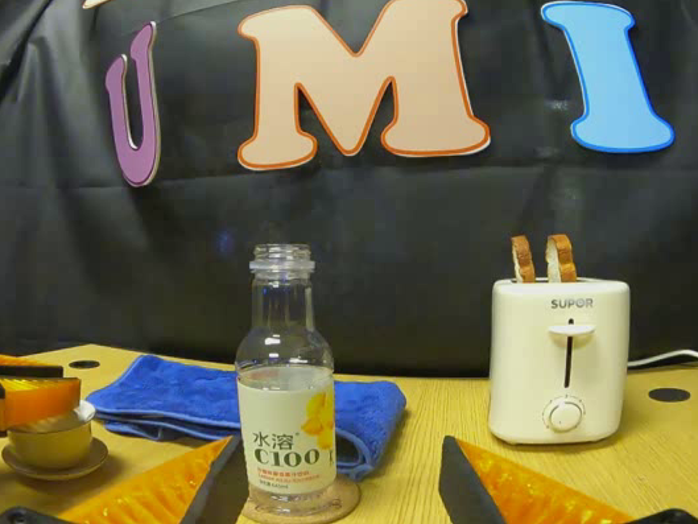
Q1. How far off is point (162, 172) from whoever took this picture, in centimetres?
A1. 66.4

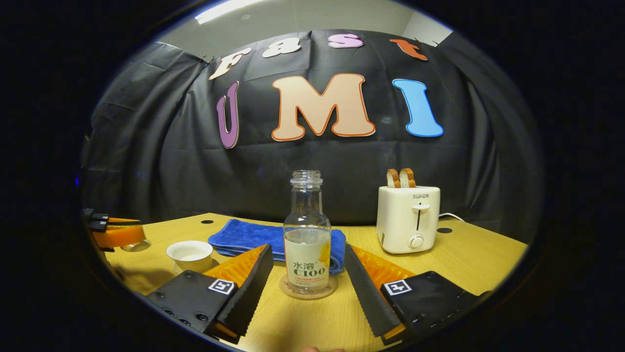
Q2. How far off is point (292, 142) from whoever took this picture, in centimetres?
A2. 54.1

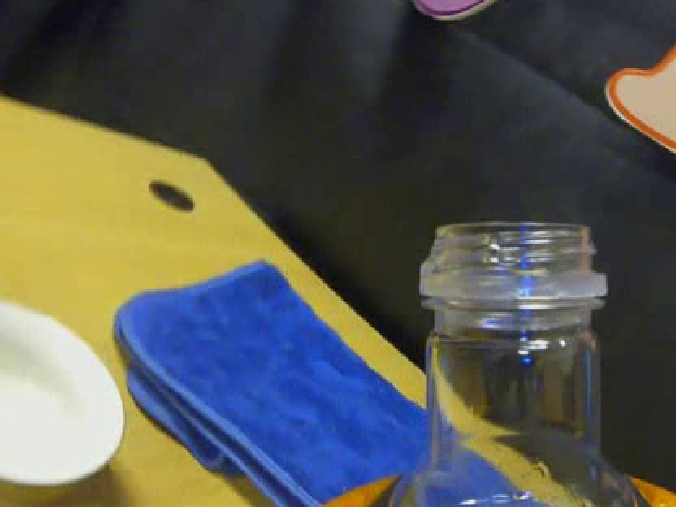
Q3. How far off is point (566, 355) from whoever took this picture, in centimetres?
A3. 9.6

